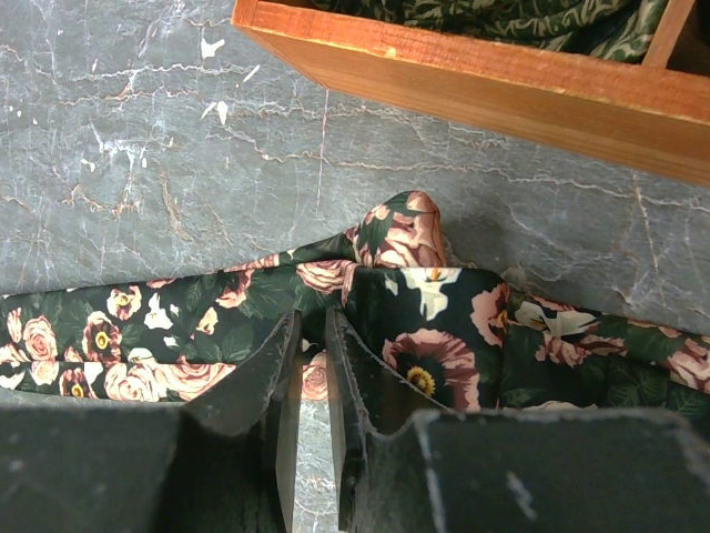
<question>How far does the camera sit from the spot at pixel x=80, y=20?</question>
<answer>0.202 m</answer>
<question>Distance of the spot at pixel x=647, y=435 relative to the spot at pixel x=105, y=388?</question>
<answer>0.201 m</answer>
<question>How much farther from the camera is the spot at pixel x=326, y=195 than the spot at pixel x=405, y=30?</question>
<answer>0.061 m</answer>
<question>How far into the scene is the spot at pixel x=105, y=388, counting from the camera?</question>
<answer>0.189 m</answer>
<question>From this vantage point, how far off is the spot at pixel x=282, y=347?</question>
<answer>0.110 m</answer>
<question>how far apart the spot at pixel x=80, y=20 and the spot at pixel x=326, y=195</question>
<answer>0.148 m</answer>
